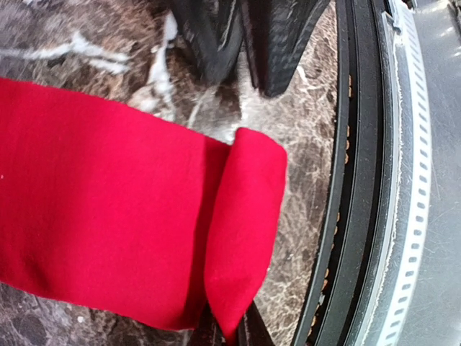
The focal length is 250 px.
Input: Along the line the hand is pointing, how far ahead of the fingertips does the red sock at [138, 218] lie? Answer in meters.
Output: 0.008
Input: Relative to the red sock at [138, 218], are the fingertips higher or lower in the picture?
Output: lower
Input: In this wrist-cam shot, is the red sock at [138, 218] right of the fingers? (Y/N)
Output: N
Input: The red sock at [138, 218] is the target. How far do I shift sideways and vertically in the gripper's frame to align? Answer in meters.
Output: left 0.033, up 0.036
